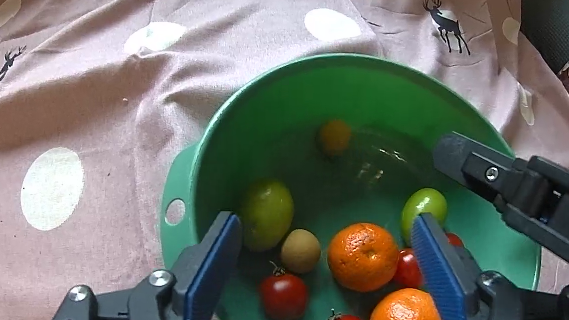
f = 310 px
How broad is the orange at (363, 253)? 1.7 in.
How far would I have to move to get from the green bowl at (396, 109) to the orange at (363, 253) in a straight line? 4.6 in.
Of the orange at (363, 253) and the green bowl at (396, 109), which is a longer way from the camera? The green bowl.
